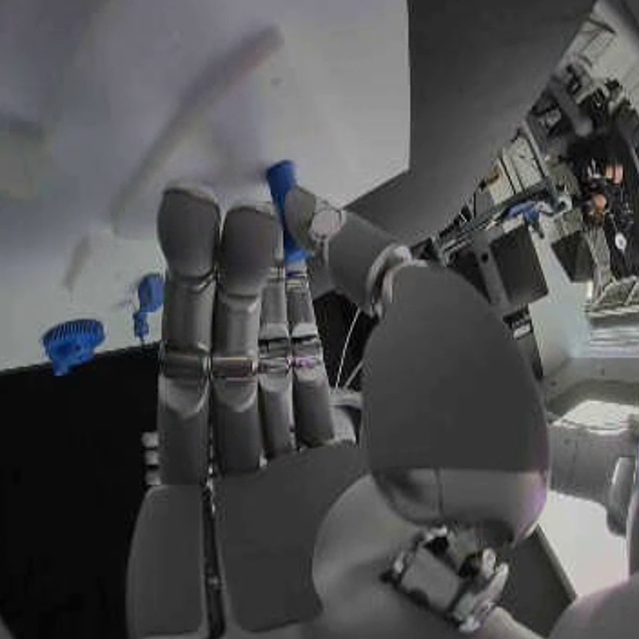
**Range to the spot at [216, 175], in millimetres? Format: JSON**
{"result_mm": 108}

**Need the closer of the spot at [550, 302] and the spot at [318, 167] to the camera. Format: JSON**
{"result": "spot at [318, 167]"}

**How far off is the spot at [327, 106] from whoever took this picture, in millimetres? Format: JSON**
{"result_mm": 99}

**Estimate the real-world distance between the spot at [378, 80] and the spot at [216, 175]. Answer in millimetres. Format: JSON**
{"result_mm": 88}

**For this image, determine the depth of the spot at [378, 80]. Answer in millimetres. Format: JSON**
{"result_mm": 94}

